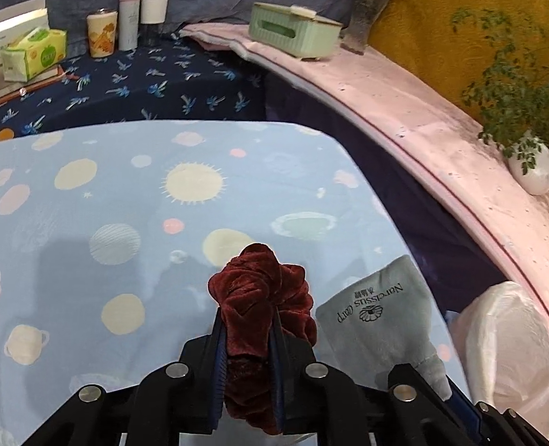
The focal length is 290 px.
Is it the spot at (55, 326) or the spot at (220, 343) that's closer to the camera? the spot at (220, 343)
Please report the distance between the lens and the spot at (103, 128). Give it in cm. around 33.1 cm
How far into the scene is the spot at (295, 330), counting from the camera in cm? around 11.5 cm
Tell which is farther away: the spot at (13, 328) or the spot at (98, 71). the spot at (98, 71)
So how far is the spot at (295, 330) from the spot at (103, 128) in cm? around 36.8 cm
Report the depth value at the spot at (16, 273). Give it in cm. around 17.5 cm
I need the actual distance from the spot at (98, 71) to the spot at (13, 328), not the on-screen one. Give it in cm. around 63.0 cm
